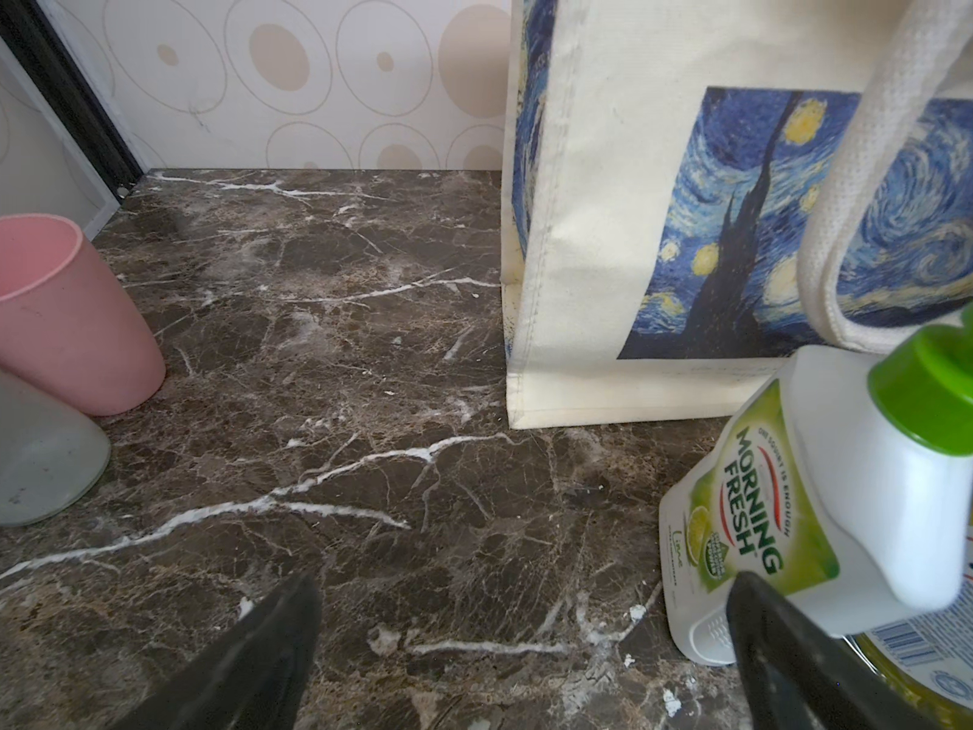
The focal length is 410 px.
Going 300 millimetres along the direction the fingers point: short of the pink cup at (38, 308) still? (yes/no)
Answer: No
Which way should the end effector shift to line up with the pink cup at (38, 308), left or right?
Answer: Left
